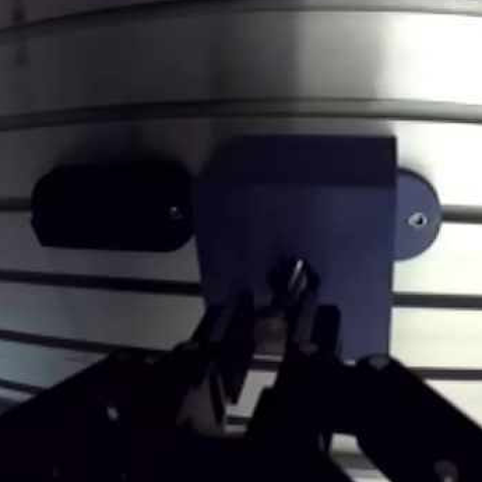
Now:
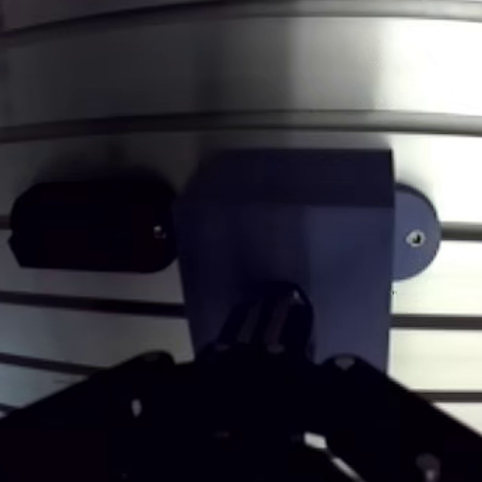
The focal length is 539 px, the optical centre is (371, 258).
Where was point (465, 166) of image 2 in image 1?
[463, 152]
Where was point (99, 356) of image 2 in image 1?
[113, 334]
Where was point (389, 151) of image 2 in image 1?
[392, 137]
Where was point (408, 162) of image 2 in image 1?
[411, 148]
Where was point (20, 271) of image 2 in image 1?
[38, 252]
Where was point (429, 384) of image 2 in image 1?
[428, 362]
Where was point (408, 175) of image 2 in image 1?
[410, 160]
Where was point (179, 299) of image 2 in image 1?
[196, 277]
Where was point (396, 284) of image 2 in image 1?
[397, 264]
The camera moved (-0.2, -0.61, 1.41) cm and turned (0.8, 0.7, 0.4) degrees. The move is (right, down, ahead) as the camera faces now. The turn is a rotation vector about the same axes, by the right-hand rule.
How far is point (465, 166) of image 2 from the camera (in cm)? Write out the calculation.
In image 1: (463, 152)
Lens distortion: small
Corrected for the turn = (463, 152) rotated by (-0.8, -0.7, -0.4) degrees = (455, 159)
Disparity in x = 455 - 465 = -10 px
Pixels from centre = 455 - 371 = 84 px
Depth = (focal length * move right - pixels from centre * move ahead) / disparity = (539 * (-0.2) - 84 * 1.41) / (-10) = (-107.8 - 118.44) / (-10) = -226.24 / (-10) = 22.6 cm
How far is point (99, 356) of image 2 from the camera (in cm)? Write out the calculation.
In image 1: (113, 334)
Lens distortion: too large to triangulate
Depth ~ 28.9 cm
